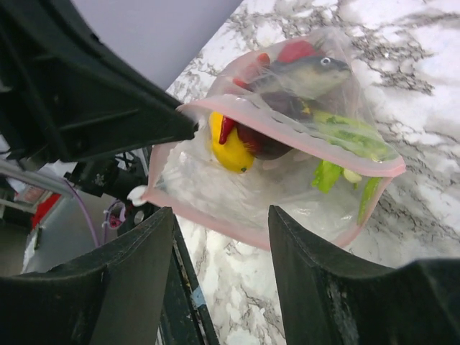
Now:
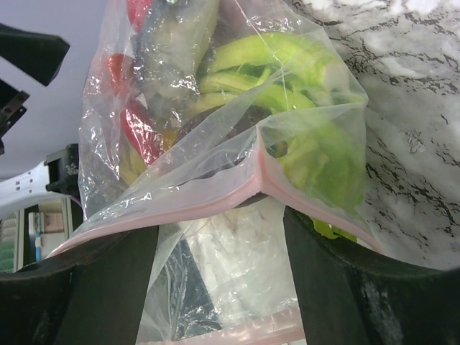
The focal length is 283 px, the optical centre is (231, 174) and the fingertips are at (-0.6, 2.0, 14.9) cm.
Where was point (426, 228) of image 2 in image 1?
[403, 228]
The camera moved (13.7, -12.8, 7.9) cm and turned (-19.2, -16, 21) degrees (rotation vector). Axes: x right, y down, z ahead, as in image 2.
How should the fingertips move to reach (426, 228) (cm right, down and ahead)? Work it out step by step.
Match in image 1: (403, 228)
Lens distortion: small
With the camera's turn undone = (403, 228) rotated by (19.2, 16, -21) degrees = (537, 32)
Disparity in y = 32 - 228 = -196 px
Pixels from centre = 32 - 174 = -142 px
Depth = (focal length * move down - pixels from centre * move ahead) / disparity = (283 * (-12.8) - (-142) * 7.9) / (-196) = (-3622.4 - (-1121.8)) / (-196) = -2500.6 / (-196) = 12.8 cm
Right of the camera = (x - centre x) * depth / focal length = (426 - 231) * 12.8 / 283 = 8.8 cm
Down from the camera = (y - centre y) * depth / focal length = (228 - 174) * 12.8 / 283 = 2.4 cm
From the fingertips = (right, down, depth) - fingertips = (8.8, 2.4, 12.8) - (-0.6, 2.0, 14.9) = (9.4, 0.4, -2.1) cm
Between the fingers? no
